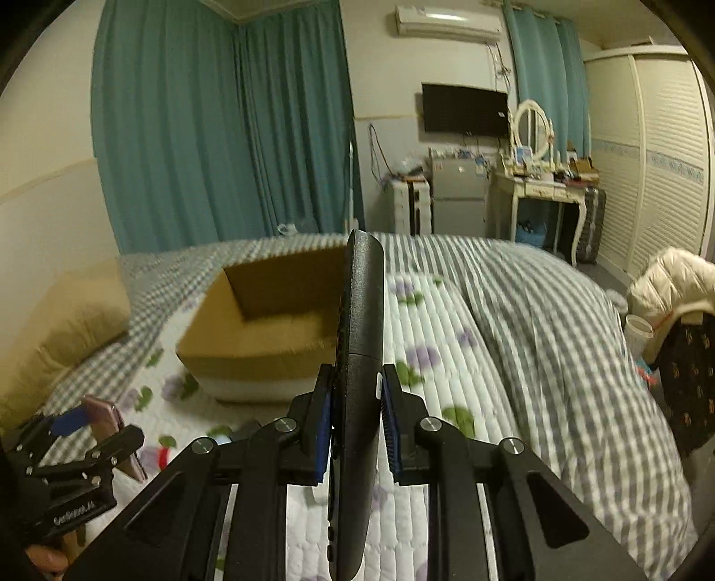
The distance from the camera to the spot at pixel (x=553, y=231) comes out to 2064 mm.
From where the picture was taken, the spot at pixel (x=373, y=333) is about 110 mm away.
Comparing the spot at pixel (x=503, y=360) and the spot at pixel (x=570, y=355), the more distant object is the spot at pixel (x=503, y=360).
The spot at pixel (x=373, y=333) lies at a distance from the spot at pixel (x=503, y=360) of about 264 mm.
Between the spot at pixel (x=264, y=361) and the spot at pixel (x=334, y=271), the nearer to the camera turns out to be the spot at pixel (x=264, y=361).
In camera coordinates, the spot at pixel (x=409, y=492) has a depth of 219 mm.
The spot at pixel (x=570, y=355) lies at a distance from the spot at pixel (x=553, y=231) of about 2531 mm.
